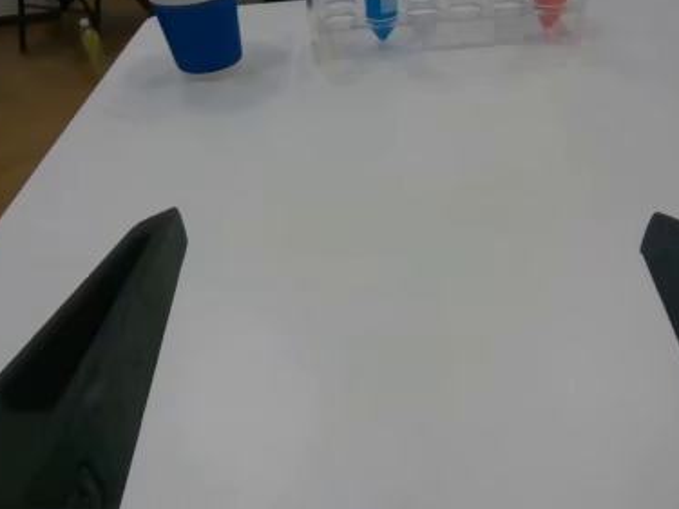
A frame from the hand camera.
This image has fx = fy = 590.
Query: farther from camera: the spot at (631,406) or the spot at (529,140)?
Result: the spot at (529,140)
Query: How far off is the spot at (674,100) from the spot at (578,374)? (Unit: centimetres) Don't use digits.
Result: twenty-seven centimetres
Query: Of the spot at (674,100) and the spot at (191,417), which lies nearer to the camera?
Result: the spot at (191,417)
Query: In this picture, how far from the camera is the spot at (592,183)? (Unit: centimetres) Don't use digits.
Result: thirty-six centimetres
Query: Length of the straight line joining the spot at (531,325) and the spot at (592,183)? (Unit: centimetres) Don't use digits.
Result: thirteen centimetres
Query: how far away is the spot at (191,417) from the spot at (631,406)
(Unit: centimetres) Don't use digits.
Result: nineteen centimetres
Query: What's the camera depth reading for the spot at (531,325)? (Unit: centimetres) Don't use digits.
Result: twenty-eight centimetres
